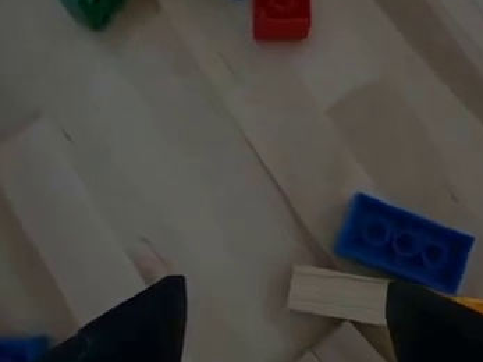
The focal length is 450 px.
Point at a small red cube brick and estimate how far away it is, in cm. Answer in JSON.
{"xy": [283, 18], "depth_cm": 24.9}
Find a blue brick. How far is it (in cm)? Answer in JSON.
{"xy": [391, 240], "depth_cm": 23.6}
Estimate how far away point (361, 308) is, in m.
0.236
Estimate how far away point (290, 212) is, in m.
0.257
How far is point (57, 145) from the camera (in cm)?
26.1
